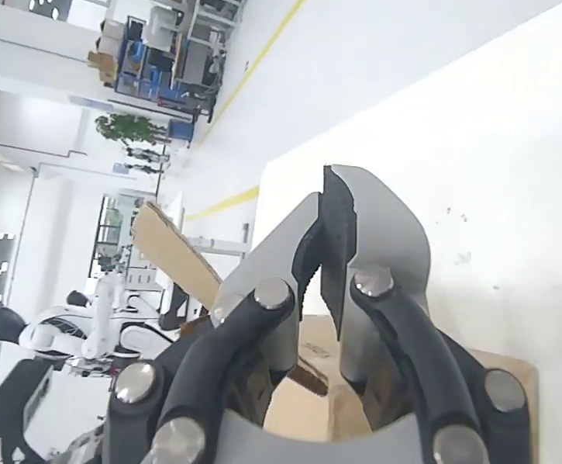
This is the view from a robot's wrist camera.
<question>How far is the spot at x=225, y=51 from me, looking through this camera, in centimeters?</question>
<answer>It's 534.9 cm away.</answer>
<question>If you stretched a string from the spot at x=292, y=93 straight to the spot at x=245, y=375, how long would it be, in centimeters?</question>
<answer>About 267.1 cm.</answer>
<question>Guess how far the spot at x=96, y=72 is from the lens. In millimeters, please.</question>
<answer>5841 mm.</answer>
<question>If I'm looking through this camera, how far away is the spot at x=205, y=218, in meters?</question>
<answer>Maybe 4.742 m.</answer>
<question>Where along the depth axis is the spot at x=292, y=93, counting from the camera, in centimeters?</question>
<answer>Roughly 256.1 cm.</answer>
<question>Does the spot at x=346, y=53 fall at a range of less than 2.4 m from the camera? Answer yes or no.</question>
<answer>yes</answer>
